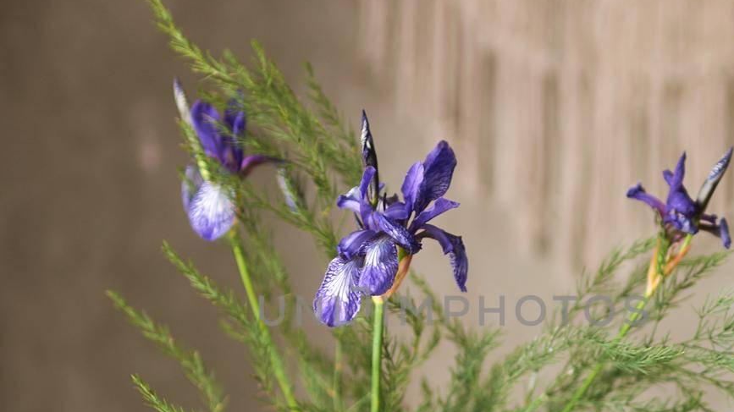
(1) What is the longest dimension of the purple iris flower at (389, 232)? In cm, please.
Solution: I'd guess 10.2 centimeters.
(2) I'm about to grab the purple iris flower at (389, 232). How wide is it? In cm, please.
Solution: Around 7.1 centimeters, I'd say.
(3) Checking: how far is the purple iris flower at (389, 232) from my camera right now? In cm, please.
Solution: 78.0 centimeters.
